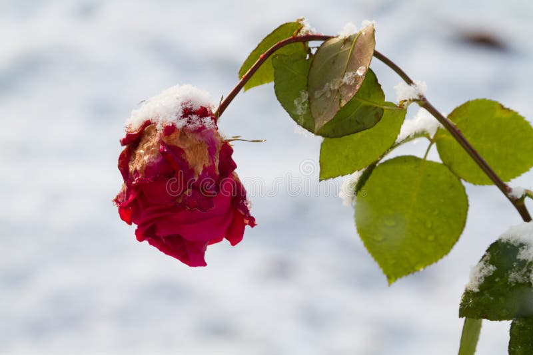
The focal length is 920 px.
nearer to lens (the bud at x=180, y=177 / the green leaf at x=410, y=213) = the bud
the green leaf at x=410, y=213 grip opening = 4.0 centimeters
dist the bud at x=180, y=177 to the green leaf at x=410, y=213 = 10.1 centimeters
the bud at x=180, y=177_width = 5.4 centimeters
